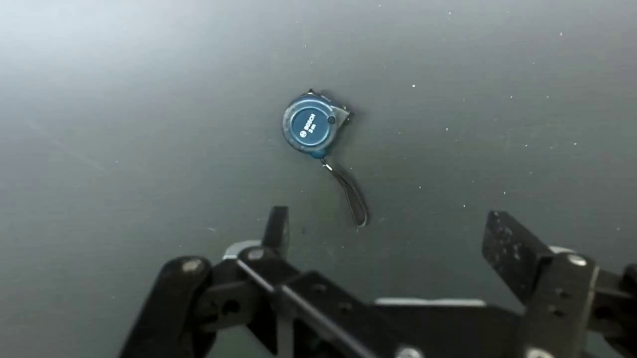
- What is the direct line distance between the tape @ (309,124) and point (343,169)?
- The distance of the tape @ (309,124) from point (343,169) is about 75 mm.
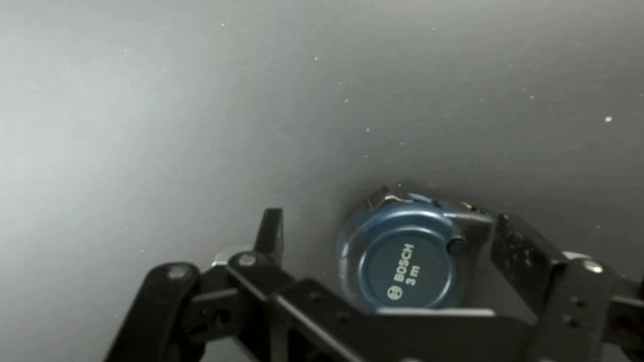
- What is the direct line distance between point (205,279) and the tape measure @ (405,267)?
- The distance of point (205,279) from the tape measure @ (405,267) is about 90 mm.
